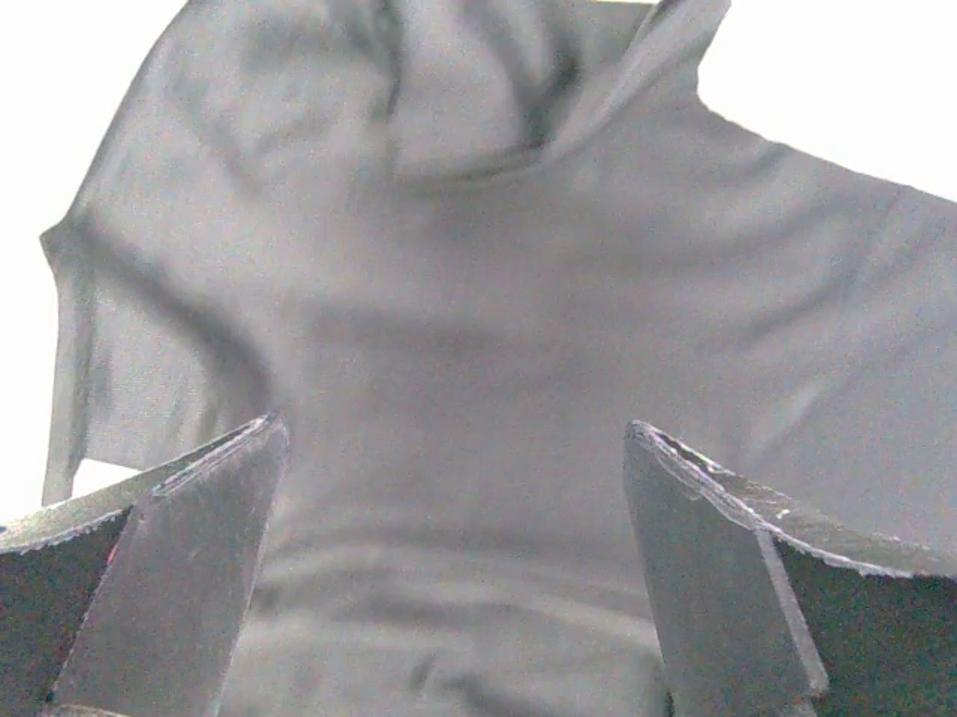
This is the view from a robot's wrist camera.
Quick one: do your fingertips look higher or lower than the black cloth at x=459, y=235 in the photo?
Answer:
lower
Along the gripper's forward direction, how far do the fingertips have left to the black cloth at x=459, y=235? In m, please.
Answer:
0.106
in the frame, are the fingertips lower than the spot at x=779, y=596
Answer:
no
